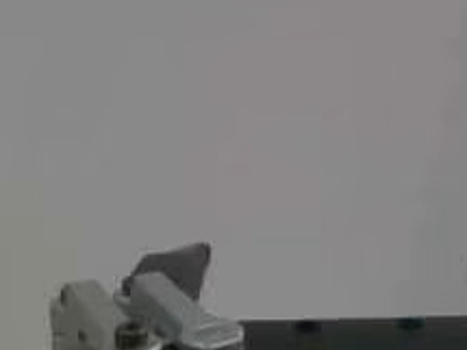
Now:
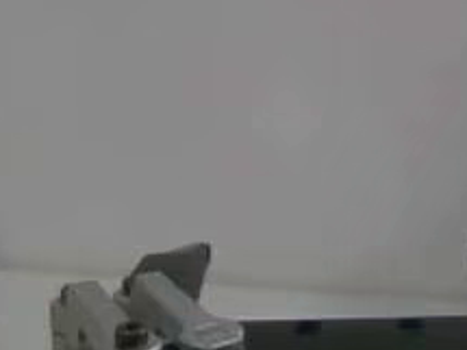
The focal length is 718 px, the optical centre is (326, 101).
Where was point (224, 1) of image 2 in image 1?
[215, 129]
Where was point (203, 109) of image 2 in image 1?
[198, 240]
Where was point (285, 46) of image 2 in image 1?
[279, 171]
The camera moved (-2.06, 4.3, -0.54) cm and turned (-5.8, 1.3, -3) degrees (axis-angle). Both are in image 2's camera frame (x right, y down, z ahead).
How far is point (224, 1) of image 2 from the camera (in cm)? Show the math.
Same point in image 1: (215, 129)
Lens distortion: small
Without the rotation = (215, 129) rotated by (5.8, -1.3, 3) degrees = (199, 50)
Parallax in y = 50 - 1 = 49 px
Pixels from centre = 50 - 101 = -51 px
Depth = (focal length * move down - pixels from centre * move ahead) / parallax = (718 * 4.3 - (-51) * (-0.54)) / 49 = (3087.4 - 27.54) / 49 = 3059.86 / 49 = 62.4 cm
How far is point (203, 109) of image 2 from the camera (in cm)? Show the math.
Same point in image 1: (198, 240)
Lens distortion: small
Without the rotation = (198, 240) rotated by (5.8, -1.3, 3) degrees = (178, 159)
Parallax in y = 159 - 109 = 50 px
Pixels from centre = 159 - 101 = 58 px
Depth = (focal length * move down - pixels from centre * move ahead) / parallax = (718 * 4.3 - 58 * (-0.54)) / 50 = (3087.4 - (-31.32)) / 50 = 3118.72 / 50 = 62.4 cm
